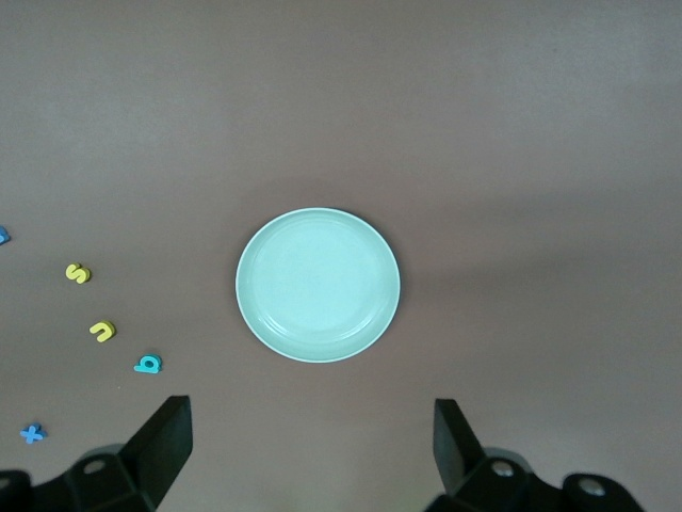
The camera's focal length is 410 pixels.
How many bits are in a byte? Eight bits
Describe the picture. A round pale turquoise plate sits on a plain grey-brown surface, with small yellow and blue letter-like pieces to its left and two black gripper fingers at the bottom.
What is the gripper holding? The gripper isn't holding anything.
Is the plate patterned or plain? Plain, with a raised rim
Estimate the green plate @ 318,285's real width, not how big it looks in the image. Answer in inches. 7.8 in
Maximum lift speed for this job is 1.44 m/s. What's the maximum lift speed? 1.44 m/s
